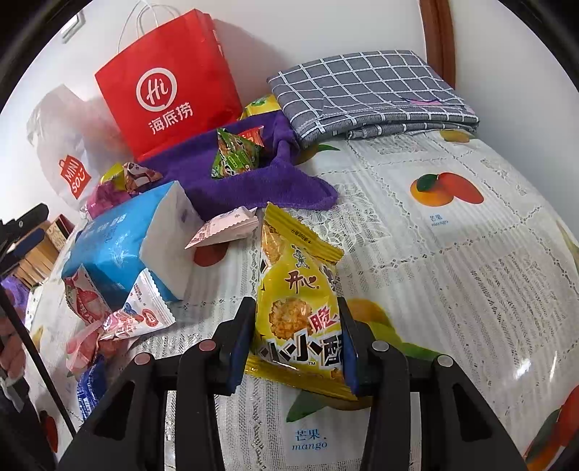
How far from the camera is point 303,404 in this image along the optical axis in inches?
3.62

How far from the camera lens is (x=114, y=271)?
0.13 m

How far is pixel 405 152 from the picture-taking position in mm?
222

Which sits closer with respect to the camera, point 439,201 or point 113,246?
point 113,246

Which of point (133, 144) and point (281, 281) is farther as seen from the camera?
point (133, 144)

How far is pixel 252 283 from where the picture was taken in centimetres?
15.1

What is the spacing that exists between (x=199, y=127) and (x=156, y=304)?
1.092 ft

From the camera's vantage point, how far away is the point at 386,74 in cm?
29.9

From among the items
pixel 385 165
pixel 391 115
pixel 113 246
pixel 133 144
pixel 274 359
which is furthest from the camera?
pixel 133 144

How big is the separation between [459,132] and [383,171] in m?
0.21

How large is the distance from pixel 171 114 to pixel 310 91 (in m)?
0.24

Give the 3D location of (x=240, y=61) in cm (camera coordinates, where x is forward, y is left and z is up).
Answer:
(32.2, 10.8, 37.2)

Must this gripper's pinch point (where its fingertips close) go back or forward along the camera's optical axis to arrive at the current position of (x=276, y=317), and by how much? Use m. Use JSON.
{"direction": "back", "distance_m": 0.043}

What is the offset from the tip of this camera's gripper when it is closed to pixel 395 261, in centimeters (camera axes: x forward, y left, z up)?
(0.7, -6.6, 2.7)

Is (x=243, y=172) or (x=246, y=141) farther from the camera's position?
(x=246, y=141)

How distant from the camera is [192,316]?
5.60 inches

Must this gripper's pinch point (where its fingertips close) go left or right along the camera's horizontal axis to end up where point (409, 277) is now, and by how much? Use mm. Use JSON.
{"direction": "right", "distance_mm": 72}

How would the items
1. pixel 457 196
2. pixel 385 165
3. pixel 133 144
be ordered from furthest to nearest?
pixel 133 144
pixel 385 165
pixel 457 196

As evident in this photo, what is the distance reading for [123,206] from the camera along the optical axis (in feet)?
0.53

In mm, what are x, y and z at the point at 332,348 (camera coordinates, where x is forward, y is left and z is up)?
(83, -16, -41)

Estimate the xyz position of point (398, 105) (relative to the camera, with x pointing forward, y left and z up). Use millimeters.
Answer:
(255, -155, 209)

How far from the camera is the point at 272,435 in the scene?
8.2cm

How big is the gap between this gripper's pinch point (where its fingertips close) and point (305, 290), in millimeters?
44

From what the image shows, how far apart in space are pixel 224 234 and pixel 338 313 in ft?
0.31

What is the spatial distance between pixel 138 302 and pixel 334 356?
0.403ft

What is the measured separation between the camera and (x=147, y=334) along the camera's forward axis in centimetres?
13.7

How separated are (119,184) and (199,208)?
181mm
